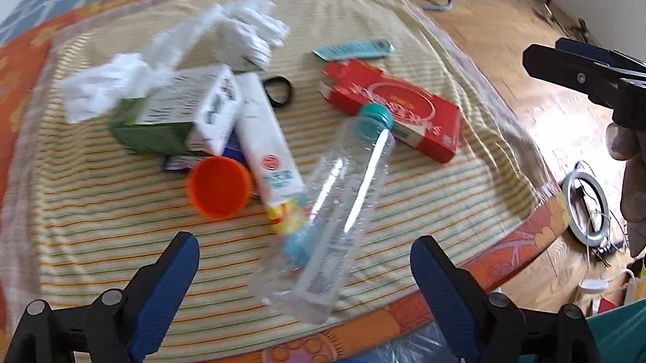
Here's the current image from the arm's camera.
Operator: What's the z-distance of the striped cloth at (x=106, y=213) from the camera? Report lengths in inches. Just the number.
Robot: 8.3
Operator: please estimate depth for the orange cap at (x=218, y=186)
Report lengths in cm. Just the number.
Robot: 21.0
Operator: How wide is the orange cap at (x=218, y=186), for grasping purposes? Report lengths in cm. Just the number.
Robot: 4.6
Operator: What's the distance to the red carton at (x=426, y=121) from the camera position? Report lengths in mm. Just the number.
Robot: 269
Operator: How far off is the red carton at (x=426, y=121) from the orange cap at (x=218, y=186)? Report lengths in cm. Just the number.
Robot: 20.0
